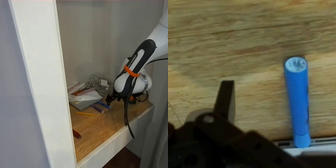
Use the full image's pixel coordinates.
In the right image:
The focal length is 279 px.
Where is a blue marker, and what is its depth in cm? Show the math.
Location: (296, 99)
Opposite edges: (288, 102), (308, 101)
Apparent size = √((308 − 288)² + (102 − 101)²) = 20 px
Physical size ≈ 1.7 cm
Distance = focal length × physical size ÷ apparent size = 279 × 1.7 ÷ 20 = 23.7 cm
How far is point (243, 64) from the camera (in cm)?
22.6
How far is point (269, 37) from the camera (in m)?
0.21
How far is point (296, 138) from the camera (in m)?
0.28
